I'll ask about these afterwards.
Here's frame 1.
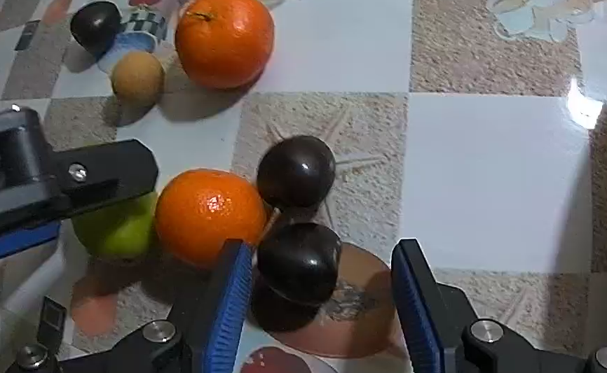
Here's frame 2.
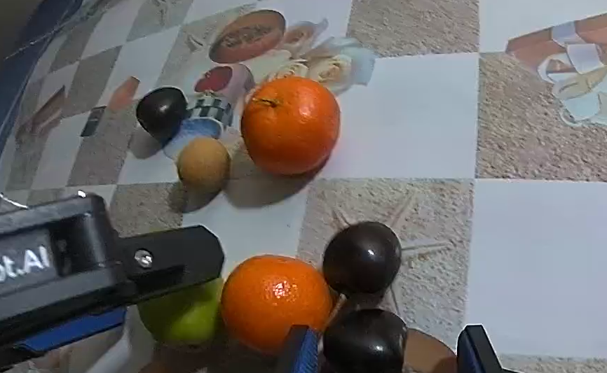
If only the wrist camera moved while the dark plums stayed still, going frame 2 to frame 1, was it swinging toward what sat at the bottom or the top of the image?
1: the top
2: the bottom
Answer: 2
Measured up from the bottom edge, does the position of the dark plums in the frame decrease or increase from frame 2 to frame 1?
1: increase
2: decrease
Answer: 1
